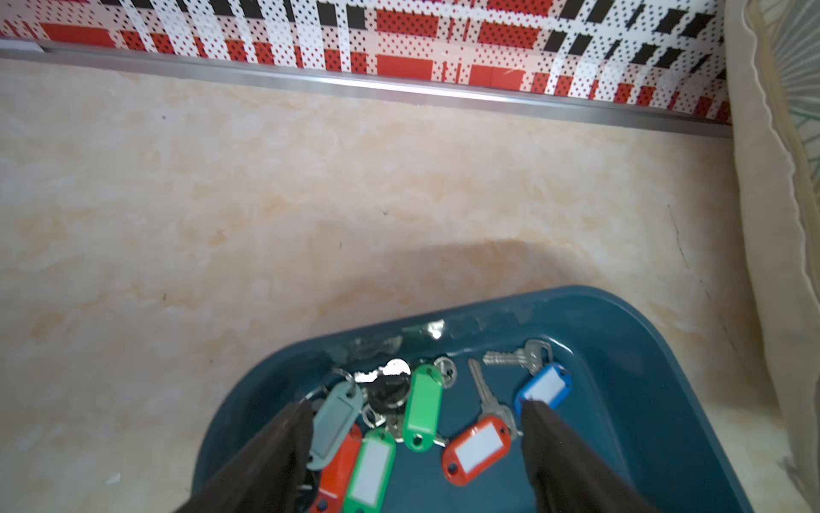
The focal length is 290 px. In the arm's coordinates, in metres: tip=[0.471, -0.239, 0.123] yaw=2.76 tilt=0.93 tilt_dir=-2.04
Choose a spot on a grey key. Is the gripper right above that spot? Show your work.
Grey key: pixel (491, 407)
Where the gripper would land: (395, 410)
Gap right in the picture ≈ 0.067 m
Gap up in the picture ≈ 0.002 m
Picture right, in the arm's axes = (cos(yaw), sin(yaw)) = (cos(2.76), sin(2.76)) = (-0.928, 0.372)
Picture up, in the arm's axes = (-sin(yaw), cos(yaw)) = (-0.372, -0.928)
Move = gap right × picture right + gap up × picture up = 0.067 × (-0.928, 0.372) + 0.002 × (-0.372, -0.928) = (-0.063, 0.023) m
Target = tip + move = (0.471, -0.239) + (-0.063, 0.023) = (0.408, -0.216) m
Distance to move = √((-0.063)² + 0.023²) = 0.067 m
Lined up (within 0.02 m)? 0.067 ≥ 0.02, so no
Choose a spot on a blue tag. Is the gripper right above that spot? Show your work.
Blue tag: pixel (548, 389)
Where the gripper would land: (395, 410)
Gap right in the picture ≈ 0.108 m
Gap up in the picture ≈ 0.013 m
Picture right, in the arm's axes = (cos(yaw), sin(yaw)) = (cos(2.76), sin(2.76)) = (-0.928, 0.372)
Picture up, in the arm's axes = (-sin(yaw), cos(yaw)) = (-0.372, -0.928)
Move = gap right × picture right + gap up × picture up = 0.108 × (-0.928, 0.372) + 0.013 × (-0.372, -0.928) = (-0.105, 0.028) m
Target = tip + move = (0.471, -0.239) + (-0.105, 0.028) = (0.366, -0.211) m
Distance to move = √((-0.105)² + 0.028²) = 0.109 m
Lined up (within 0.02 m)? 0.109 ≥ 0.02, so no
